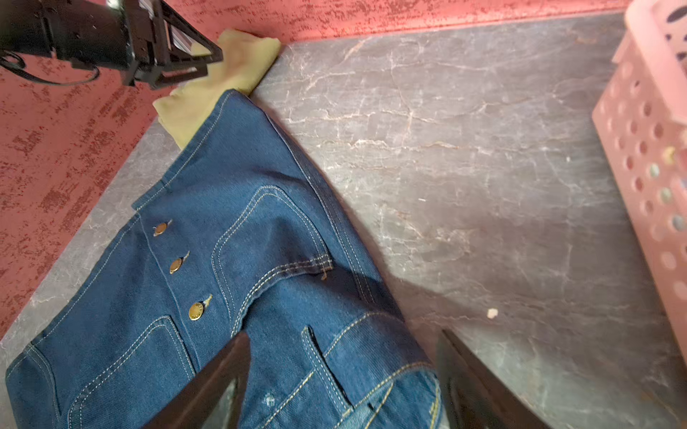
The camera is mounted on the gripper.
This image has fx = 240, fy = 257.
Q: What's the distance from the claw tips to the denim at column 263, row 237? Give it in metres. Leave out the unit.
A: 0.197
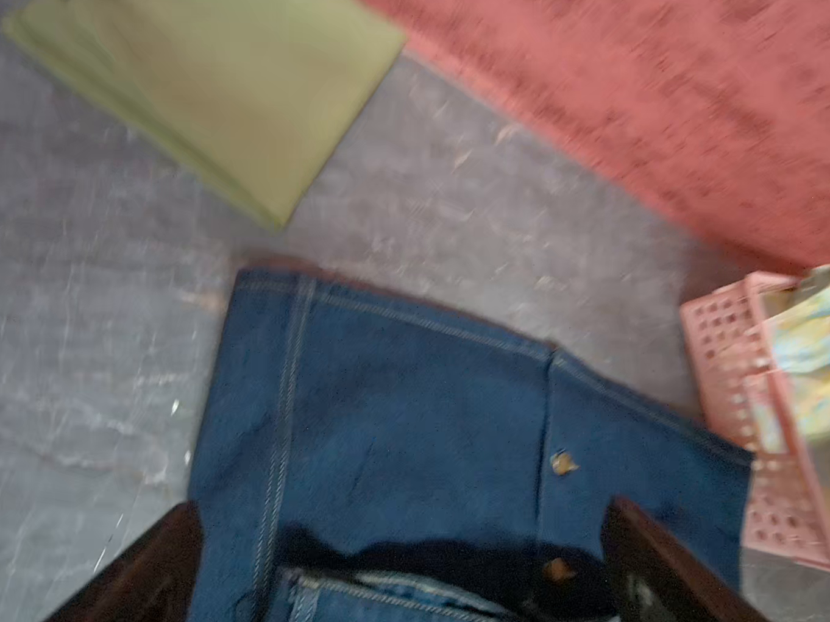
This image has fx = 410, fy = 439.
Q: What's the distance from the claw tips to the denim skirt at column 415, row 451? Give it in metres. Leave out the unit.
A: 0.214
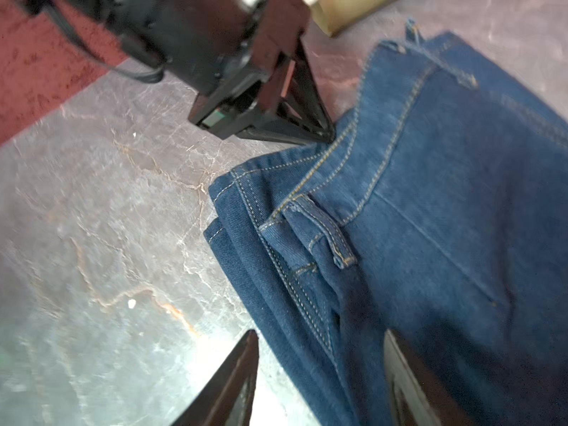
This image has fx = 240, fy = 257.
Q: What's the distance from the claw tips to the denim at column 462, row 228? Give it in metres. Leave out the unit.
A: 0.099
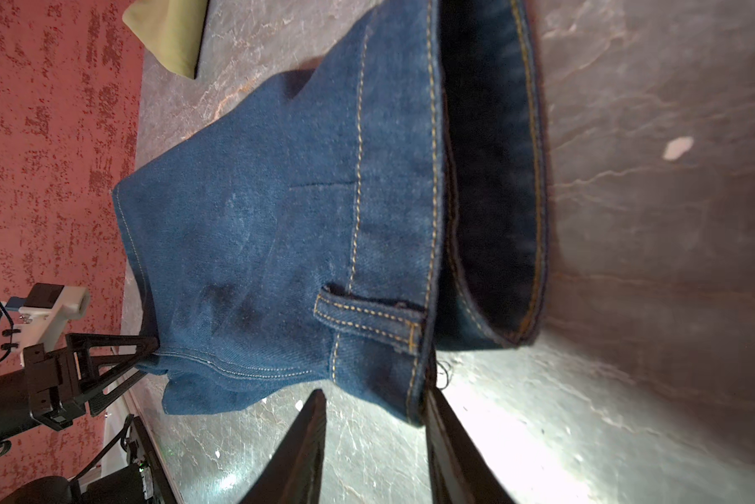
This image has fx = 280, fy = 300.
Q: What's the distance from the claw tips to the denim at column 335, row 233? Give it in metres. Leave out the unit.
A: 0.071
